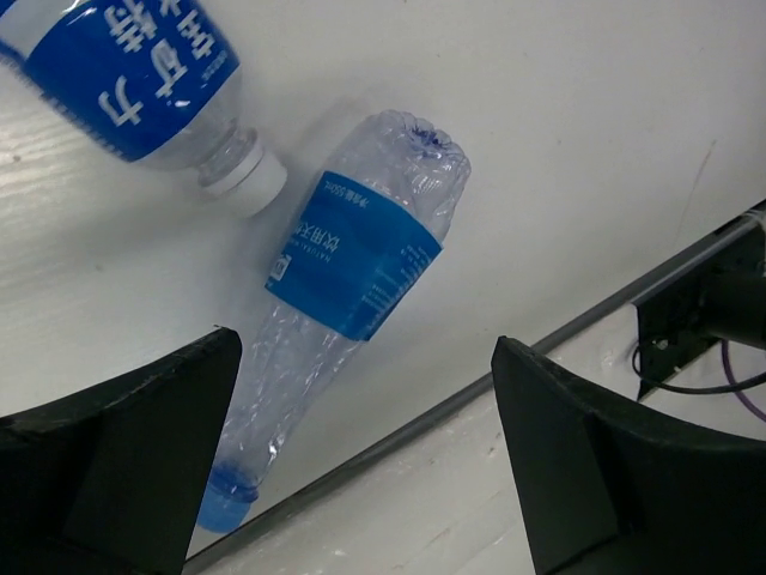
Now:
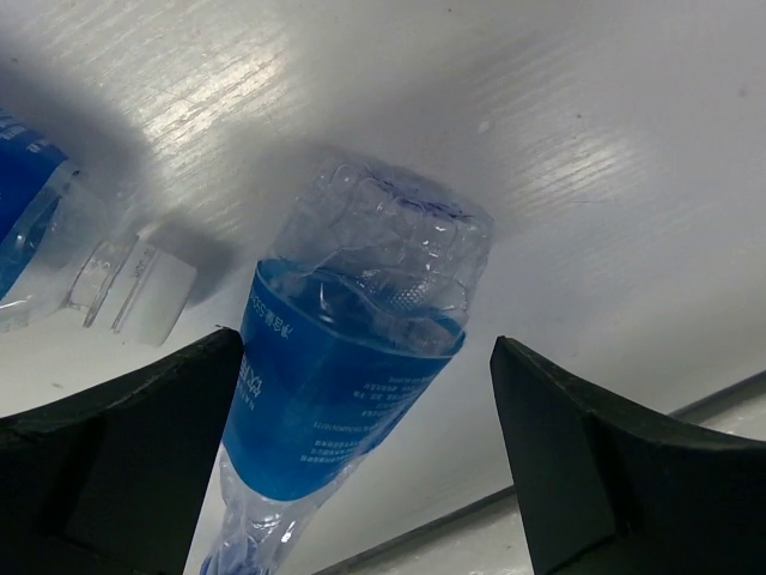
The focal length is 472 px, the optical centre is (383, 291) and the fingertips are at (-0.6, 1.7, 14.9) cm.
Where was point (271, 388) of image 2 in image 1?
[347, 246]
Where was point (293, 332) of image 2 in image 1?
[370, 203]
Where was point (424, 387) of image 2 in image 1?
[426, 266]
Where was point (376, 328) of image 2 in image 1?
[416, 212]
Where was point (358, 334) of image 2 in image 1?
[413, 213]
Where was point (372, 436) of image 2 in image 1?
[396, 298]
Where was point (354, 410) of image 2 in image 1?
[398, 265]
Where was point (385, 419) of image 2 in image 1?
[406, 285]
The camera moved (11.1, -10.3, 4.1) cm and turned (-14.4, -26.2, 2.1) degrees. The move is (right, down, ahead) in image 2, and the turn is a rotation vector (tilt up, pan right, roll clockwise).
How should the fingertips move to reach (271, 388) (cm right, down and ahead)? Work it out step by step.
In image 1: (347, 246)
Lens distortion: small
With the camera's turn undone = (347, 246) rotated by (14.4, 26.2, -2.1) degrees = (574, 107)
Parallax in x = 574 - 271 = 303 px
Pixels from centre = 574 - 383 = 191 px
Depth = (focal length · move right - pixels from centre · move ahead) / parallax = (472 · 11.1 - 191 · 4.1) / 303 = (5239.2 - 783.1) / 303 = 4456.1 / 303 = 14.7 cm
Right of the camera = (x - centre x) · depth / focal length = (271 - 383) · 14.7 / 472 = -3.5 cm
Down from the camera = (y - centre y) · depth / focal length = (388 - 291) · 14.7 / 472 = 3.0 cm
From the fingertips = (right, down, depth) - fingertips = (-3.5, 3.0, 14.7) - (-0.6, 1.7, 14.9) = (-2.9, 1.3, -0.2) cm
If I closed now, would that point be between the fingertips? maybe
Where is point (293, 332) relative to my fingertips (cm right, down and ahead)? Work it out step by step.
In image 1: (370, 203)
Lens distortion: small
With the camera's turn undone = (370, 203) rotated by (14.4, 26.2, -2.1) degrees = (604, 49)
Parallax in x = 604 - 293 = 311 px
Pixels from centre = 604 - 383 = 221 px
Depth = (focal length · move right - pixels from centre · move ahead) / parallax = (472 · 11.1 - 221 · 4.1) / 311 = (5239.2 - 906.1) / 311 = 4333.1 / 311 = 13.9 cm
Right of the camera = (x - centre x) · depth / focal length = (293 - 383) · 13.9 / 472 = -2.7 cm
Down from the camera = (y - centre y) · depth / focal length = (332 - 291) · 13.9 / 472 = 1.2 cm
From the fingertips = (right, down, depth) - fingertips = (-2.7, 1.2, 13.9) - (-0.6, 1.7, 14.9) = (-2.1, -0.5, -1.0) cm
If I closed now, would that point be between the fingertips? maybe
